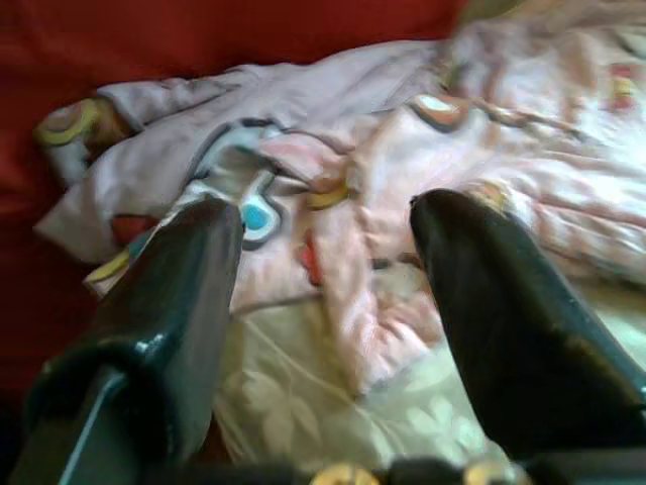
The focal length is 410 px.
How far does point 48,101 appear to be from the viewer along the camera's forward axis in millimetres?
421

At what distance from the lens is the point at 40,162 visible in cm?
44.9

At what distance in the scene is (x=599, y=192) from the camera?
0.409m

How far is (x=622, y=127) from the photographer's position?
21.49 inches

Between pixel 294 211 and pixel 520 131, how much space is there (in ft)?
0.967

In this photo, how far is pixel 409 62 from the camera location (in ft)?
2.034

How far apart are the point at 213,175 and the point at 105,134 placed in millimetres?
142

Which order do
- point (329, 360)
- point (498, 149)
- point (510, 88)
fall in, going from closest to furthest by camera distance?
1. point (329, 360)
2. point (498, 149)
3. point (510, 88)

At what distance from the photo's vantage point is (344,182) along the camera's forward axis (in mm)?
409

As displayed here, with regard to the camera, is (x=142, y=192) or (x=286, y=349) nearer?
(x=286, y=349)

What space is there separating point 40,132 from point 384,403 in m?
0.430

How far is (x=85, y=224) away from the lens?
1.416 feet

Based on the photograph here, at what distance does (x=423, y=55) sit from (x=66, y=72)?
19.89 inches

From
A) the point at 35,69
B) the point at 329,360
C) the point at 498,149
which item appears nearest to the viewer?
the point at 329,360

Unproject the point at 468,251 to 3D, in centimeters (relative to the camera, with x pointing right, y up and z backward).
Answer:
(2.7, -0.2, -7.2)

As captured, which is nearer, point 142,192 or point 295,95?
point 142,192

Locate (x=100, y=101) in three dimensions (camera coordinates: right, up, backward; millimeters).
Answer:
(-239, 151, -446)

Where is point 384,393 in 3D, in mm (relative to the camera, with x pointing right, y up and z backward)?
(54, -124, -324)

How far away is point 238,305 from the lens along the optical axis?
14.82 inches

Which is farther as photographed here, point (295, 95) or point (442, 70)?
point (442, 70)

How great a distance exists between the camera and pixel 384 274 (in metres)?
0.375

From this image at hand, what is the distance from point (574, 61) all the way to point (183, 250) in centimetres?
78.3

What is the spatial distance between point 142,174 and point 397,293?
28.9 centimetres
